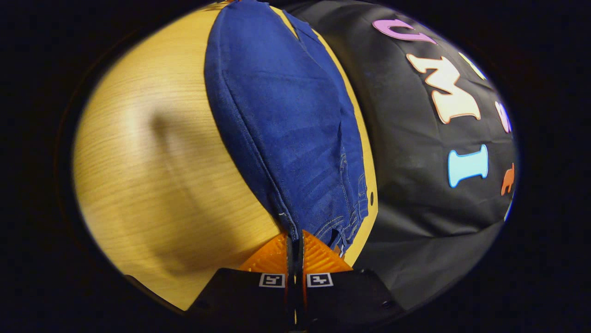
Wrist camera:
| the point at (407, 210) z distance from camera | 580 mm. |
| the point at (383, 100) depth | 458 mm. |
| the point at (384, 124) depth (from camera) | 506 mm. |
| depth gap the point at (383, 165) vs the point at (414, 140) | 136 mm. |
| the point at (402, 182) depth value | 541 mm. |
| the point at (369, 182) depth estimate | 475 mm. |
